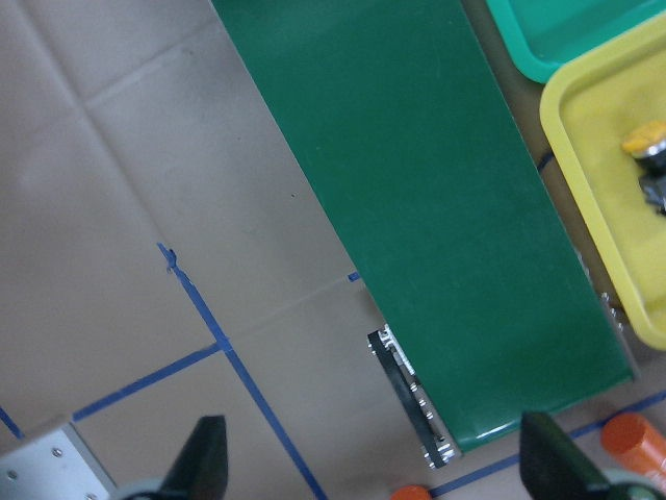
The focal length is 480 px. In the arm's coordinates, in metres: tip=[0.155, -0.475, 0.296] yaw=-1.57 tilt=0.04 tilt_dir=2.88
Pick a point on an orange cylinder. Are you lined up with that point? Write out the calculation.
Orange cylinder: at (630, 438)
Where the gripper would land: (352, 270)
Gap right in the image ≈ 0.268 m
Gap up in the image ≈ -0.167 m
Image right, in the arm's axes = (cos(yaw), sin(yaw)) = (cos(-1.57), sin(-1.57)) = (0.001, -1.000)
Image up, in the arm's axes = (-sin(yaw), cos(yaw)) = (1.000, 0.001)
Move = gap right · image right + gap up · image up = 0.268 · (0.001, -1.000) + (-0.167) · (1.000, 0.001) = (-0.167, -0.268) m
Target = tip + move = (0.155, -0.475) + (-0.167, -0.268) = (-0.012, -0.743) m
Length of the move = √((-0.167)² + (-0.268)²) = 0.316 m
Lined up (within 0.02 m)? 0.316 ≥ 0.02, so no
